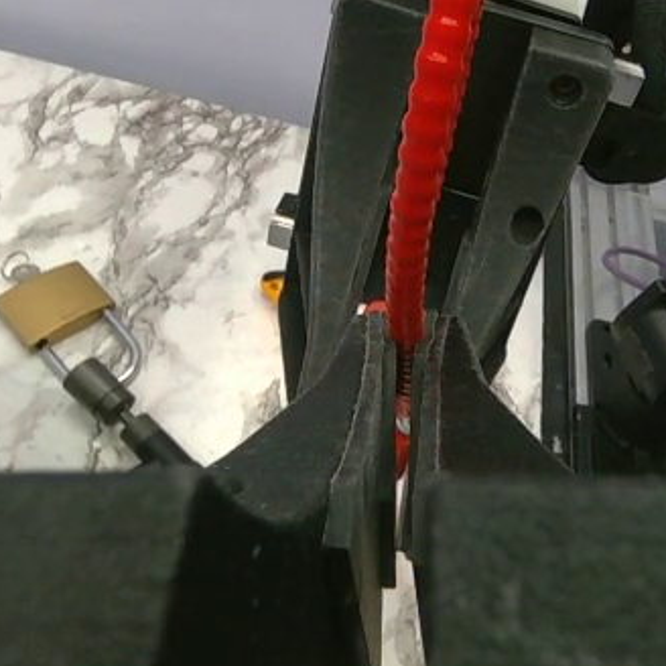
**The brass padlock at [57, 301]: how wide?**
6.6 centimetres

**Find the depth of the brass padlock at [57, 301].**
57.5 centimetres

